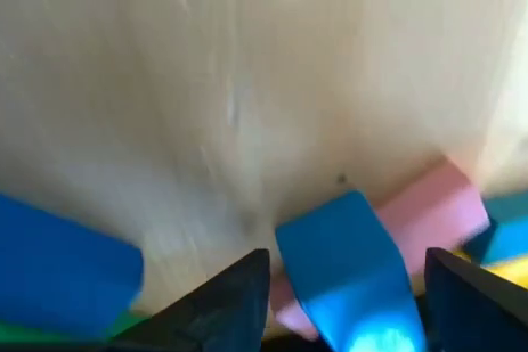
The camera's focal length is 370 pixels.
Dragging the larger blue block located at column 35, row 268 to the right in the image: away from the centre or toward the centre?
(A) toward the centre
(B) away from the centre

A

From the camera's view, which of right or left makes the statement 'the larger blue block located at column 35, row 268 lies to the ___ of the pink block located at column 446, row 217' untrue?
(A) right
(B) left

A

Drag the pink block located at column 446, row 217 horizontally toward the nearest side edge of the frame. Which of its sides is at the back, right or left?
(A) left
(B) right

A

